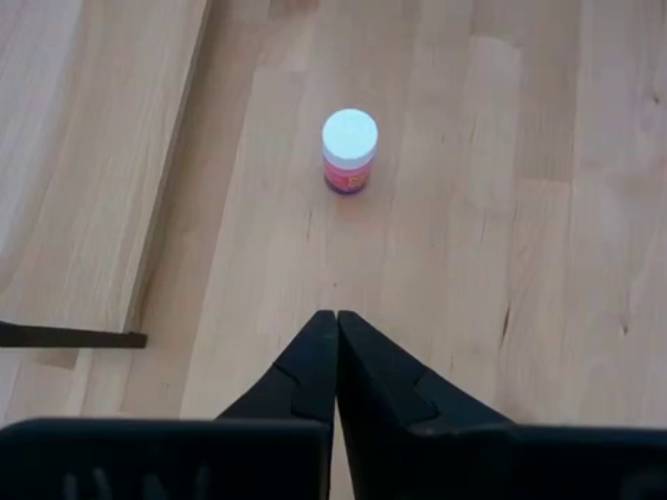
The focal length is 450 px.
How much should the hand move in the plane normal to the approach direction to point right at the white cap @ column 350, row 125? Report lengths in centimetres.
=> right by 2.9 cm and up by 3.3 cm
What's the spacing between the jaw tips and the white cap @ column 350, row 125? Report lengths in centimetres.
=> 23.6 cm
